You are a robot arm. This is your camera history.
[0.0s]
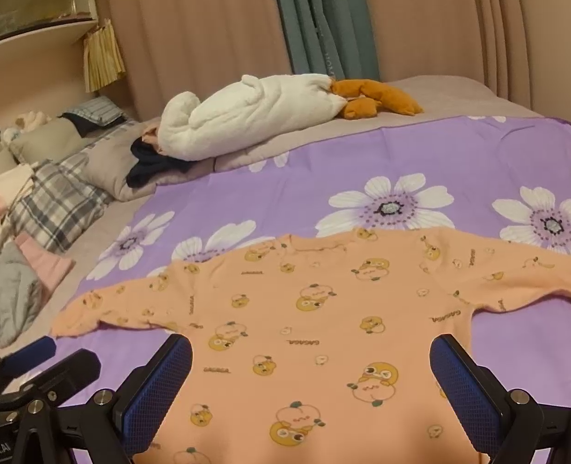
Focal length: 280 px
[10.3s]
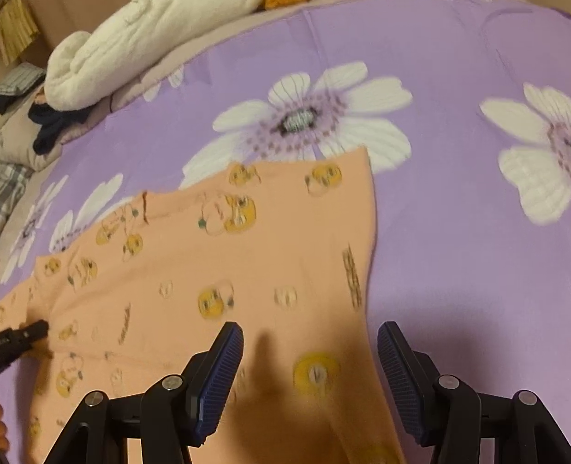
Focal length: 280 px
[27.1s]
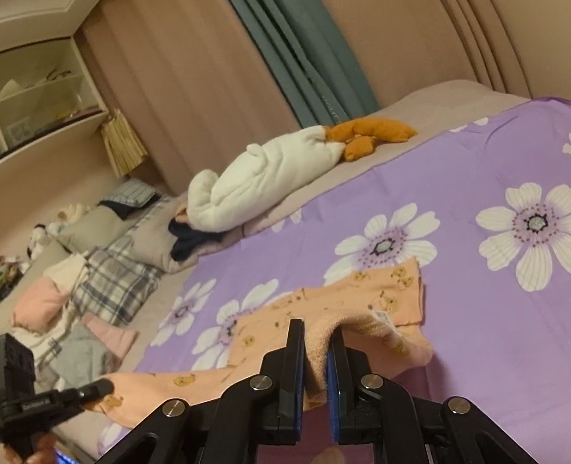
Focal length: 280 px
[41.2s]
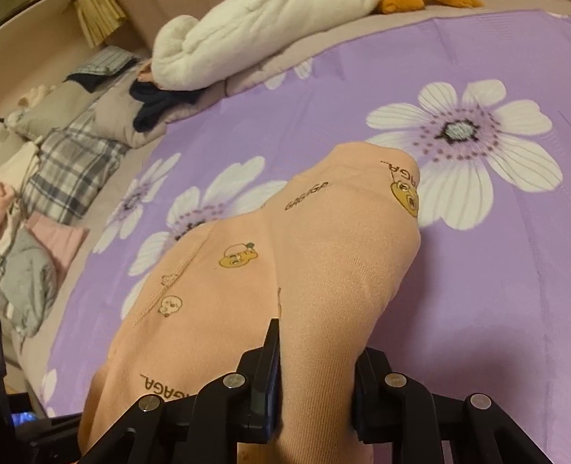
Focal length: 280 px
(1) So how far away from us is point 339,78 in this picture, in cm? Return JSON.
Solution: {"estimate_cm": 44.0}
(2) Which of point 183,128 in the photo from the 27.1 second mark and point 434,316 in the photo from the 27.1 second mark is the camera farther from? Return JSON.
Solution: {"estimate": "point 183,128 in the photo from the 27.1 second mark"}
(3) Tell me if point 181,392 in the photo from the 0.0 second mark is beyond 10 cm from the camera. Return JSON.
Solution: {"estimate": true}
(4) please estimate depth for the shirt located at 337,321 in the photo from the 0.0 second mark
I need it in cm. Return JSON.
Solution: {"estimate_cm": 29.7}
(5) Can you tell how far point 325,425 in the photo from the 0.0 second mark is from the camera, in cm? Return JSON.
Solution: {"estimate_cm": 20.2}
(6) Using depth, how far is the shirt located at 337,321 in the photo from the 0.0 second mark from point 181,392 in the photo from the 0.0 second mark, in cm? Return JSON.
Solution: {"estimate_cm": 19.1}
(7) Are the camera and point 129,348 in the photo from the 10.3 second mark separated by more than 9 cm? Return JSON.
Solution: {"estimate": true}
